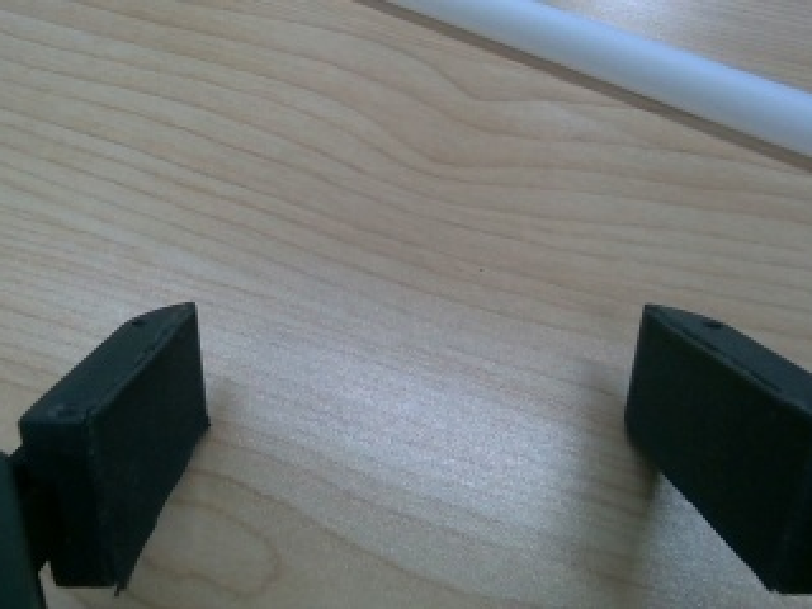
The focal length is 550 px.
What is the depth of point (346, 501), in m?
0.10
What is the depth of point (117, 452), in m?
0.07
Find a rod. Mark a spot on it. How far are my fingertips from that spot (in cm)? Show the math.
Where the fingertips would meet: pixel (410, 336), depth: about 11.2 cm
Rod: pixel (696, 87), depth: about 14.3 cm
Forward = object depth - fingertip depth = 14.3 - 11.2 = 3.1 cm
Right of the fingertips: about 7.7 cm
Down from the fingertips: about -6.3 cm
Straight-line distance = sqrt(forward^2 + right^2 + down^2) = sqrt(3.1^2 + 7.7^2 + (-6.3)^2) = 10.4 cm
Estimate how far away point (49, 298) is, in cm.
11.5
